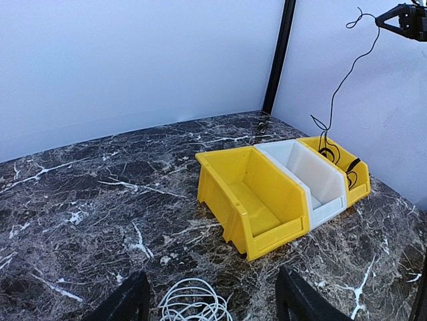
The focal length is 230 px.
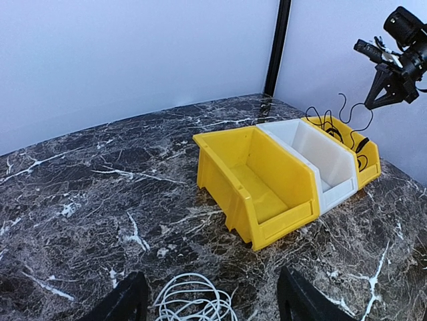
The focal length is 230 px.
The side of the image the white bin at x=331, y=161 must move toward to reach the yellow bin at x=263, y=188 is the left.
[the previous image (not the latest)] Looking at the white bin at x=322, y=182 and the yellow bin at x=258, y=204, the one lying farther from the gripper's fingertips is the white bin.
